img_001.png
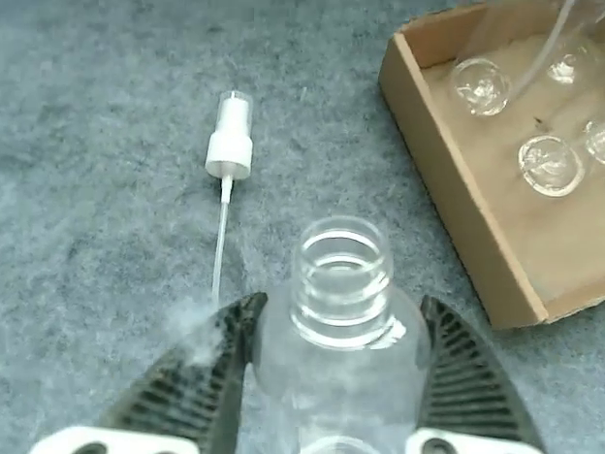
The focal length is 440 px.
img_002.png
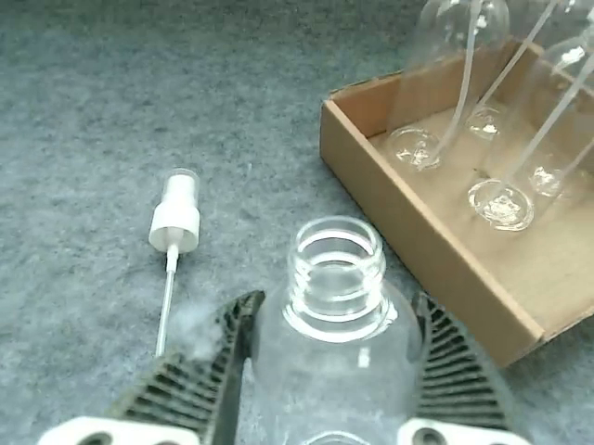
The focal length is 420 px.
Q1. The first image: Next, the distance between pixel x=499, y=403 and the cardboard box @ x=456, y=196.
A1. Close to 0.139 meters.

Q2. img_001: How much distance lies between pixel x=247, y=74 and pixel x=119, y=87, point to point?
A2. Somewhere around 0.071 meters.

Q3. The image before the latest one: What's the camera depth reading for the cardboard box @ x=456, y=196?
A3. 0.208 meters.

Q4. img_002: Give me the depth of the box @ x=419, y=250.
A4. Its depth is about 0.192 meters.

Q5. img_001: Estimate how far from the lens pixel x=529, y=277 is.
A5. It's 0.227 meters away.

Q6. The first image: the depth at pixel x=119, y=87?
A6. It's roughly 0.244 meters from the lens.

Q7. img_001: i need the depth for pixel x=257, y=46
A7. Pixel x=257, y=46 sits about 0.256 meters away.

